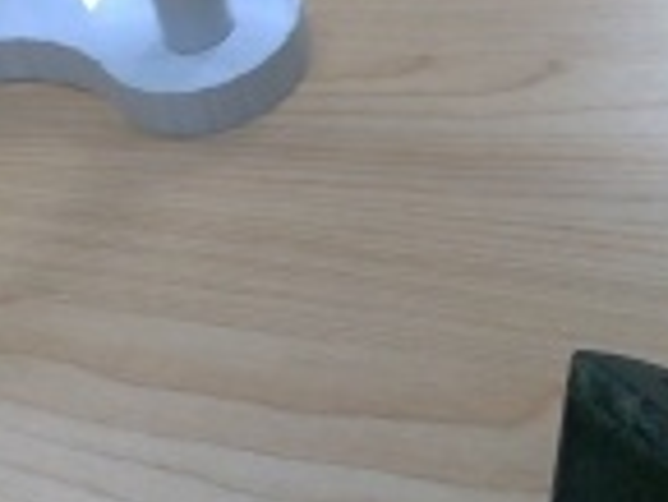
what is distance of the surface at (154, 251) to the camera
A rough figure will do.
Approximately 0.25 meters
How much more remote from the camera is the surface at (108, 122) than the surface at (426, 370)? A rough figure will do.
Approximately 0.07 meters
distance camera the surface at (99, 241)
A rough figure will do.
Approximately 0.26 meters
how far away is the surface at (481, 186) from the camera in this shot
A rough figure will do.
Approximately 0.25 meters
